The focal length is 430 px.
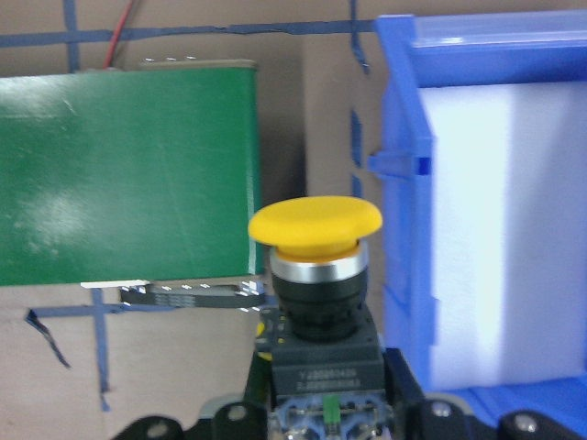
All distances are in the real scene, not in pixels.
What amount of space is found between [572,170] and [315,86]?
22.7 cm

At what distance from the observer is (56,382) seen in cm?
40.3

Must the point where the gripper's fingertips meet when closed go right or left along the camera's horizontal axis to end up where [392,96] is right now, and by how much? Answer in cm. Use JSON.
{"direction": "right", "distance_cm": 6.2}

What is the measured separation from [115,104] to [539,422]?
0.301 meters

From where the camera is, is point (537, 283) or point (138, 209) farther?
point (537, 283)

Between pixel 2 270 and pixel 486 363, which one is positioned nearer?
pixel 2 270

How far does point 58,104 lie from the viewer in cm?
29.8

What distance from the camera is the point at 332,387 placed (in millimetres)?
128

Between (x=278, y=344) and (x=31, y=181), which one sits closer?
(x=278, y=344)

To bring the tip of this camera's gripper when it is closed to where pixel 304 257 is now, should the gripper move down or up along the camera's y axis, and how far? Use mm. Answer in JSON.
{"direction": "up", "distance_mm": 47}

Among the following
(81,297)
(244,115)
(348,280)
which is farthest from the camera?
(81,297)

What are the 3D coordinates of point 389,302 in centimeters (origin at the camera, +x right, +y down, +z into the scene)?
(8.3, 7.3, 37.8)

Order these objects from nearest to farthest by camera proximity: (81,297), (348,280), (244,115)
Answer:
(348,280), (244,115), (81,297)

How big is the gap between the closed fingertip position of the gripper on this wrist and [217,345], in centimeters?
26.4

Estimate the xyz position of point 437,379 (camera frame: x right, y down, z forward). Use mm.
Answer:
(126, 141, 378)

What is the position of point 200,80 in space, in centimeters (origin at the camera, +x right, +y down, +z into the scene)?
(-6.6, -9.8, 29.9)

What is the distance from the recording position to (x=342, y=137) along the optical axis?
1.236 ft

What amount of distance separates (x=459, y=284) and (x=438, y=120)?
0.459ft

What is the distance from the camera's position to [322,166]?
1.246 ft

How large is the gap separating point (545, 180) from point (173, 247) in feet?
1.004

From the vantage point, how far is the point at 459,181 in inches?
13.91

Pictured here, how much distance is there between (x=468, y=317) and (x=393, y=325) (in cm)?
6.8

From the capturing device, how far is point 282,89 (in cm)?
36.9

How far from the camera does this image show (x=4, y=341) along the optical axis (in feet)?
1.297

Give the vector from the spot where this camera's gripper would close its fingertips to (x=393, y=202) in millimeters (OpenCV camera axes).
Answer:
(64, -71, 170)

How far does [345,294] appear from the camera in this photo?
0.414 ft

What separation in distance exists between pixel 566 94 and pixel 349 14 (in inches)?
7.50
